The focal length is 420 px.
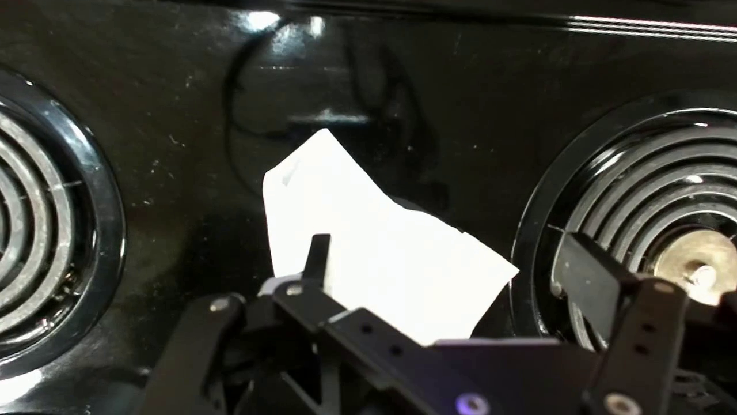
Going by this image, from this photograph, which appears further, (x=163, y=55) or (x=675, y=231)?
(x=675, y=231)

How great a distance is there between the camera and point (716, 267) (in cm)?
27.3

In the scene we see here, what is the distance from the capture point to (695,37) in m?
0.26

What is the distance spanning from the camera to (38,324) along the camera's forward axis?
9.60 inches

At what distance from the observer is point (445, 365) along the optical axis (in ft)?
0.25

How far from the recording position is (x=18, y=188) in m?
0.23

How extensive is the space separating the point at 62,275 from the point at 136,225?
0.151ft

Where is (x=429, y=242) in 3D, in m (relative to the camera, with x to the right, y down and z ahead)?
(0.036, 0.021, 0.265)

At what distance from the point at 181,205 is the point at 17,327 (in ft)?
0.37

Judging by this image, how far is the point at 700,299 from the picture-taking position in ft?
0.90

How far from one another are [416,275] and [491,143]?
9.4 cm

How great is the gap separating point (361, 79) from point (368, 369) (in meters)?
0.20

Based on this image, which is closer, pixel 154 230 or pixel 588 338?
pixel 154 230

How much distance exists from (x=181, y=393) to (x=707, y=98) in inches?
12.91

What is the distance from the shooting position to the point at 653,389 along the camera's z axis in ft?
0.23

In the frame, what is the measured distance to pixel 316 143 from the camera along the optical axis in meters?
0.25

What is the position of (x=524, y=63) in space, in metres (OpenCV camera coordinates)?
(0.092, -0.087, 0.254)

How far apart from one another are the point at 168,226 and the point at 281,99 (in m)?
0.10

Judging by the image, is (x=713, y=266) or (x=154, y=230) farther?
(x=713, y=266)

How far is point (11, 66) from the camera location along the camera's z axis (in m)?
0.23

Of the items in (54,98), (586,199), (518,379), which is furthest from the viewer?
(586,199)

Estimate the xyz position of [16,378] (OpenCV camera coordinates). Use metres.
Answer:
(-0.211, 0.101, 0.251)

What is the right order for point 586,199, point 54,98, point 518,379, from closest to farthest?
point 518,379, point 54,98, point 586,199
